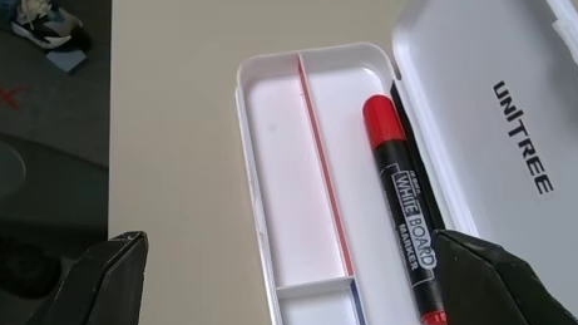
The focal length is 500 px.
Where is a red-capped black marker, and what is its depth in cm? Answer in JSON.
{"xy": [414, 226], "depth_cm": 22.5}
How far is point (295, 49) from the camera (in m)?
0.290
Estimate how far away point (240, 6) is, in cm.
30.6
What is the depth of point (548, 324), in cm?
8.1
